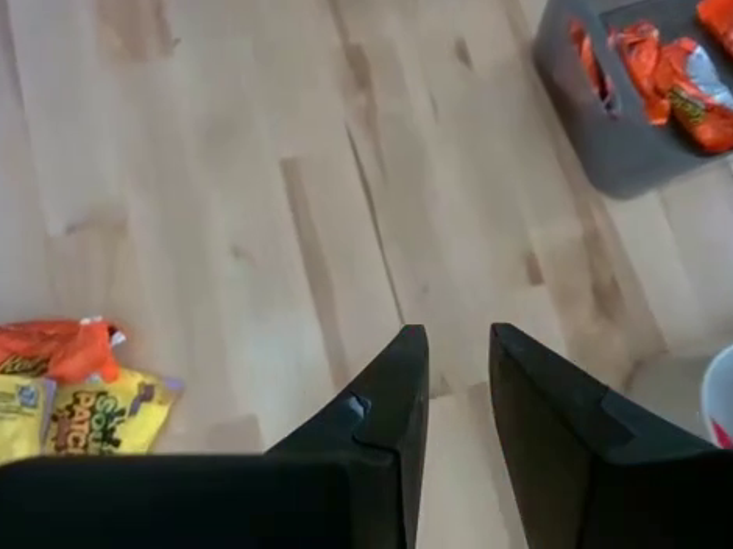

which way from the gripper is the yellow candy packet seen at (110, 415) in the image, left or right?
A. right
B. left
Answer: B
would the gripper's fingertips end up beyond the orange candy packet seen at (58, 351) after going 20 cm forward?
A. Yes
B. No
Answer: A
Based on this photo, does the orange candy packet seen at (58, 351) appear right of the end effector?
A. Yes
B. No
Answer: B
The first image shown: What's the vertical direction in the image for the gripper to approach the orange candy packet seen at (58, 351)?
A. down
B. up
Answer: A
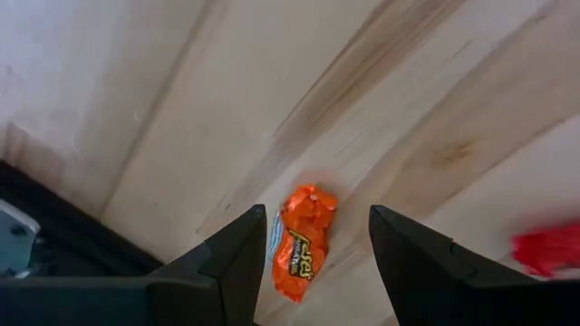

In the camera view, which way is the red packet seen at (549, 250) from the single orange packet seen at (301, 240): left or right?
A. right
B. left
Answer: A
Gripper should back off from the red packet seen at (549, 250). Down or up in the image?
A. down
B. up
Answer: B
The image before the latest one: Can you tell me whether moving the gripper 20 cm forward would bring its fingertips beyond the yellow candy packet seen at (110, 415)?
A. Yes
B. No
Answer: A
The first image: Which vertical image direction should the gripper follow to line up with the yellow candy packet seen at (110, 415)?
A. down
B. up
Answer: A
